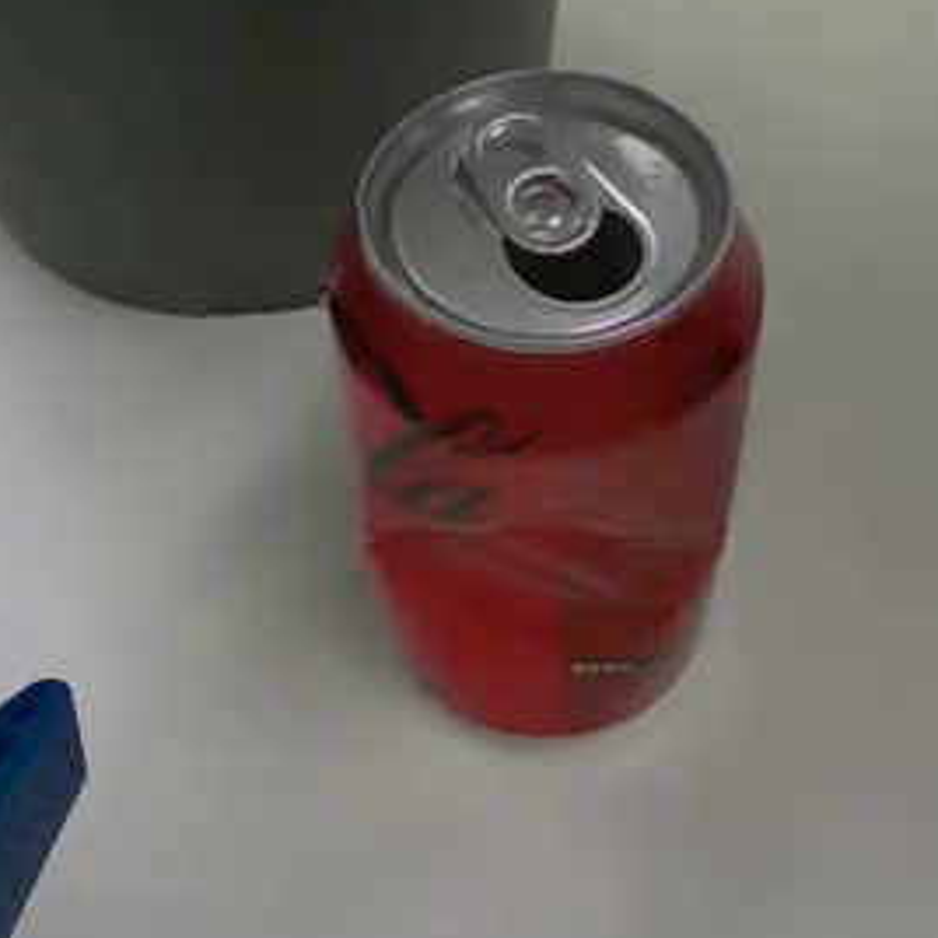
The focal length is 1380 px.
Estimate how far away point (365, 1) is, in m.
0.276
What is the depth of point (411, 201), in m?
0.198
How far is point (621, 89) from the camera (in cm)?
21.1
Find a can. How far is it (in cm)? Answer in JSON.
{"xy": [547, 344], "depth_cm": 18.3}
